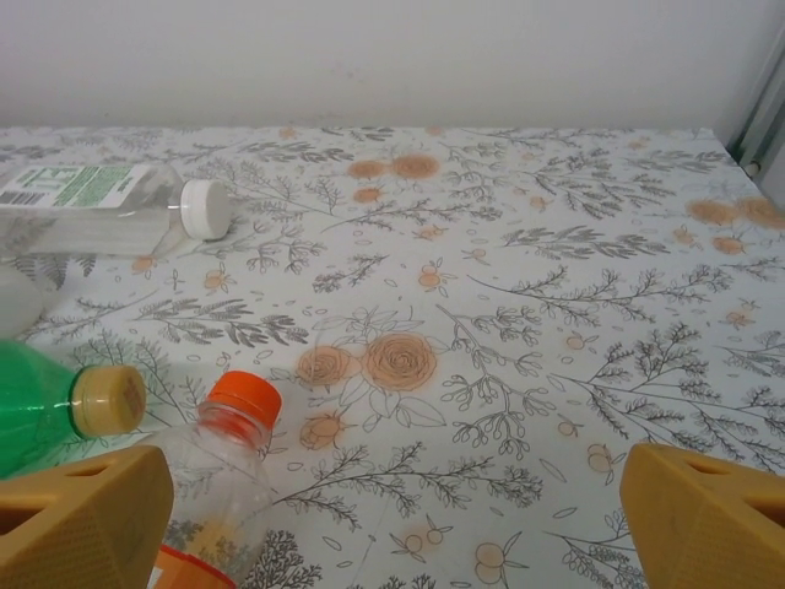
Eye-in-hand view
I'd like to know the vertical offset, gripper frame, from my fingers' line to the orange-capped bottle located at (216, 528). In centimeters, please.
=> 7.2 cm down.
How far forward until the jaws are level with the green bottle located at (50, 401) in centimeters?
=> About 9.0 cm along the axis.
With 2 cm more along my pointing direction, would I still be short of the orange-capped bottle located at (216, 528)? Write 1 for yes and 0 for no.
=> 1
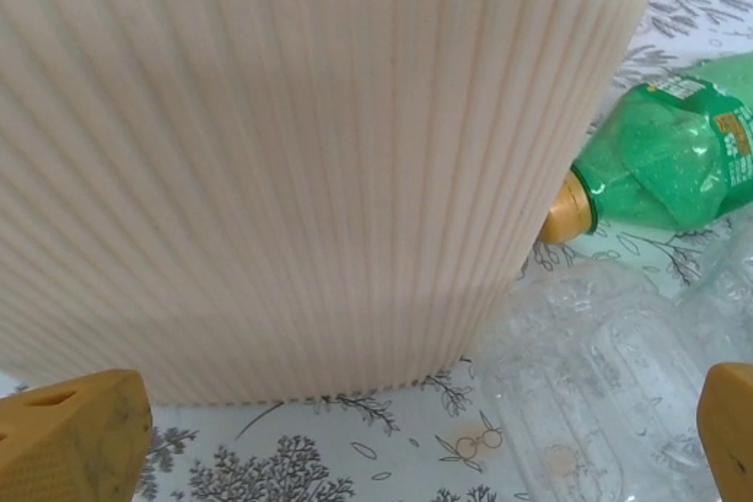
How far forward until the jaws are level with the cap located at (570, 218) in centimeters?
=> About 11.9 cm along the axis.
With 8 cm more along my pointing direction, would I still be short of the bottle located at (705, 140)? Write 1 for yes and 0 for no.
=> 1
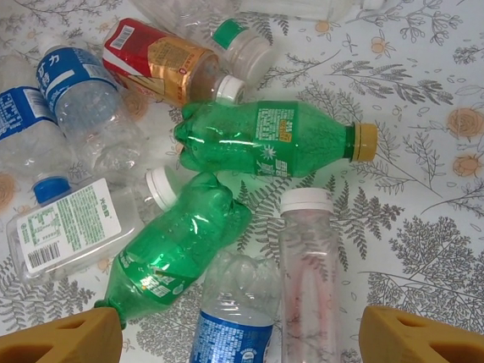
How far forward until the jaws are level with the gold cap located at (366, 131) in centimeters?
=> About 18.2 cm along the axis.
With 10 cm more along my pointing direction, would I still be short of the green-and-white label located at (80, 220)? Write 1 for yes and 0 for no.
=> 1
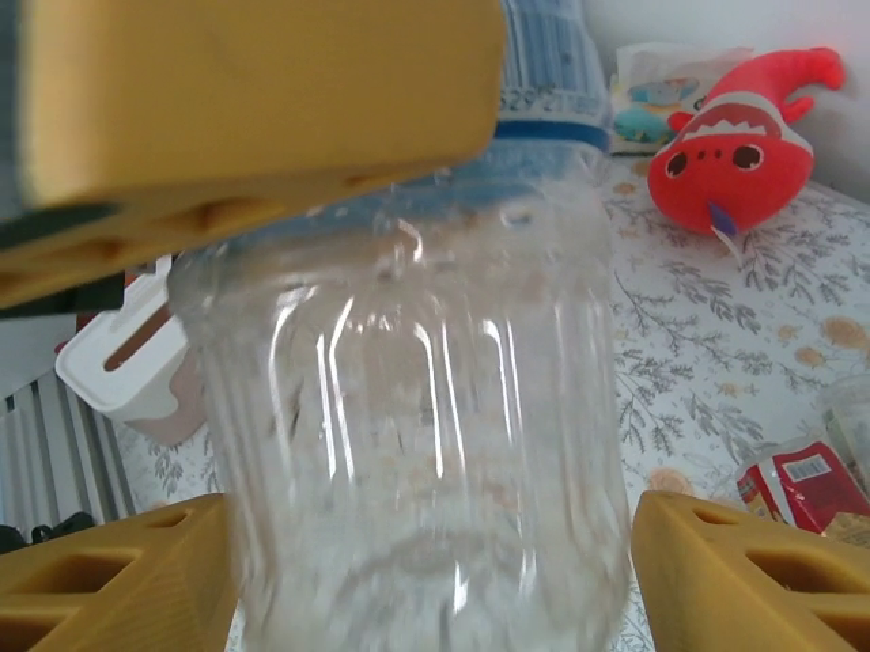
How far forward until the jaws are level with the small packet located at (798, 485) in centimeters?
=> About 17.6 cm along the axis.
